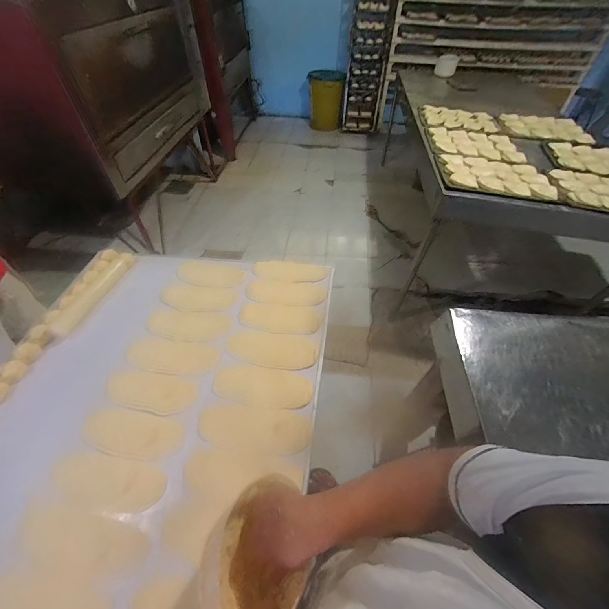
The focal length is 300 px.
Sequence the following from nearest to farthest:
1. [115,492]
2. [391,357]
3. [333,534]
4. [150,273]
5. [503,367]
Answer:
[333,534] < [115,492] < [503,367] < [150,273] < [391,357]

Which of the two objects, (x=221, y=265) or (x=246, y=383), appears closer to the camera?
(x=246, y=383)

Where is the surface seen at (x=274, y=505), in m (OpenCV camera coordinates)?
(-0.040, 0.269, 0.396)

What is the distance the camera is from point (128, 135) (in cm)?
175.2

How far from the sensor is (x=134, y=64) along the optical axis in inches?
65.54

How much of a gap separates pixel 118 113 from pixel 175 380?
1.777 meters

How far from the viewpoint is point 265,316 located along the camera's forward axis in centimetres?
81.1

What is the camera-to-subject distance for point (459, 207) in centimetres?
134.8

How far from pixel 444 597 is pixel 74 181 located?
2676 millimetres

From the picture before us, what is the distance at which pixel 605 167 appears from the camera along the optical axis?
5.164 ft

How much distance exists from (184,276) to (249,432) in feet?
1.692

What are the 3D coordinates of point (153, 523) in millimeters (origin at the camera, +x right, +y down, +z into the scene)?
(-265, 385, 518)

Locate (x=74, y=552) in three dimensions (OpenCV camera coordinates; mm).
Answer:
(-410, 443, 527)

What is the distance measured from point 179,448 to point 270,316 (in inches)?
14.58

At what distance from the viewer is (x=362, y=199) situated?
265.6 cm

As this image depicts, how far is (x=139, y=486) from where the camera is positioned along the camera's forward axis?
576 mm

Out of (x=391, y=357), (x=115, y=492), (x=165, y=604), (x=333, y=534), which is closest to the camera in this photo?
(x=333, y=534)

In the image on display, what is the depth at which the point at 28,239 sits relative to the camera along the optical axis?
207.8 centimetres

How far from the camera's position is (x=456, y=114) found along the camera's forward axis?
5.661 feet

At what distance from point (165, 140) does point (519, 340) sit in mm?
2283

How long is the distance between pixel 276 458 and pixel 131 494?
0.285 metres

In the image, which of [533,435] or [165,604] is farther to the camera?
[533,435]

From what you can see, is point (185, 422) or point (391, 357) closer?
point (185, 422)
